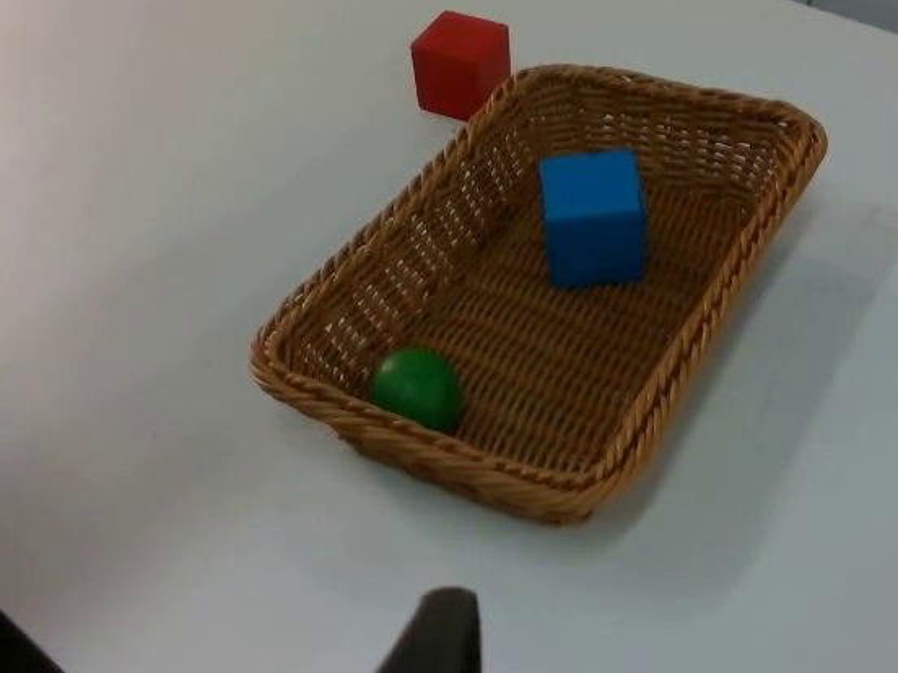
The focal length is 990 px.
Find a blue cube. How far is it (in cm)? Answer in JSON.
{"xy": [592, 217], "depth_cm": 49.8}
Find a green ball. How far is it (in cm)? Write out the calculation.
Location: (417, 387)
Edge pixels: (377, 366), (462, 403)
Size in pixels = √((462 − 377)² + (403 − 366)²) = 93 px
Physical size ≈ 4.3 cm
Distance from the camera = focal length × physical size ÷ size in pixels = 990 × 4.3 ÷ 93 = 45.8 cm
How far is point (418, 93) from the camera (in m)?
0.665
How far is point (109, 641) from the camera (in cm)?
42.1
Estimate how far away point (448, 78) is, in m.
0.645
